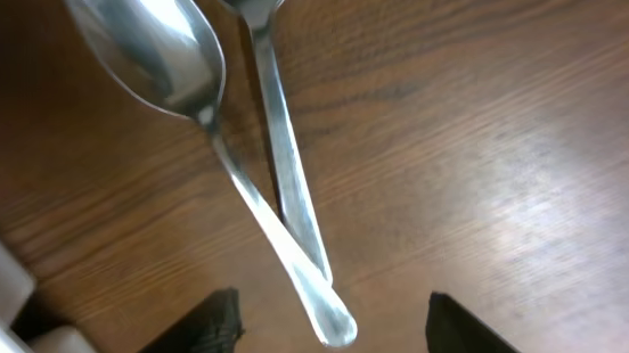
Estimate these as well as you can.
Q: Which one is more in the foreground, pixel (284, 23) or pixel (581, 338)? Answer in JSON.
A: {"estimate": "pixel (284, 23)"}
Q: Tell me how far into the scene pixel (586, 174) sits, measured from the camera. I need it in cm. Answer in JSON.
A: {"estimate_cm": 16.3}
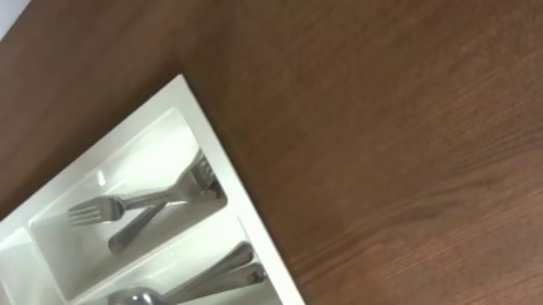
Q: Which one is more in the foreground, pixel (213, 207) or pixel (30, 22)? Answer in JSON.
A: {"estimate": "pixel (213, 207)"}
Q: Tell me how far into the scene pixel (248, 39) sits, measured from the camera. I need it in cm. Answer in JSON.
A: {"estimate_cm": 42.4}
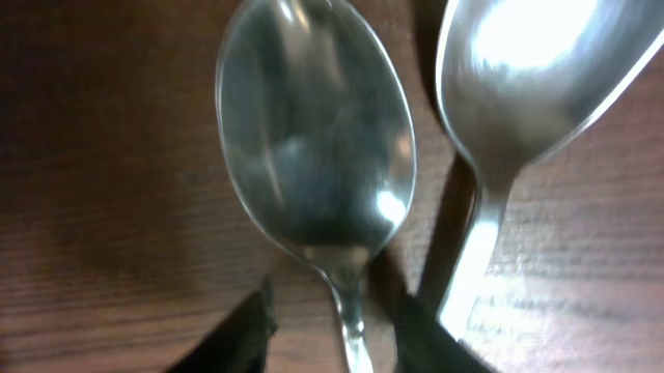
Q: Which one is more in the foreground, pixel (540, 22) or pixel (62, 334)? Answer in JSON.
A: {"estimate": "pixel (540, 22)"}
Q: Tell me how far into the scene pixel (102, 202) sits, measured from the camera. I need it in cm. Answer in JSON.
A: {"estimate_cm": 9.1}
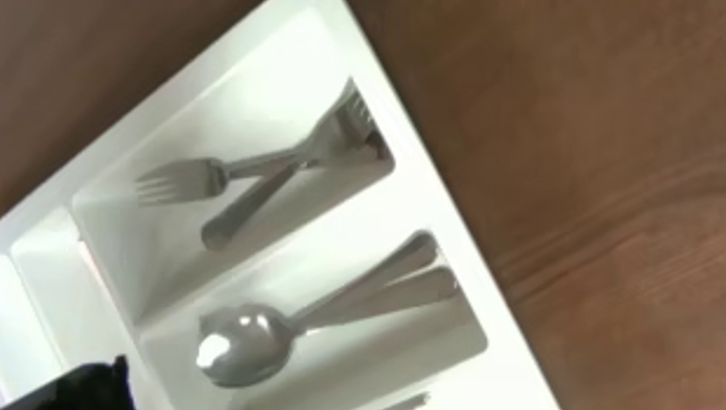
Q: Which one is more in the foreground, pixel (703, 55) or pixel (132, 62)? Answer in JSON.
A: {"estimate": "pixel (703, 55)"}
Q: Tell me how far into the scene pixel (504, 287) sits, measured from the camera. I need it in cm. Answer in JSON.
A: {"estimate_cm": 42.7}
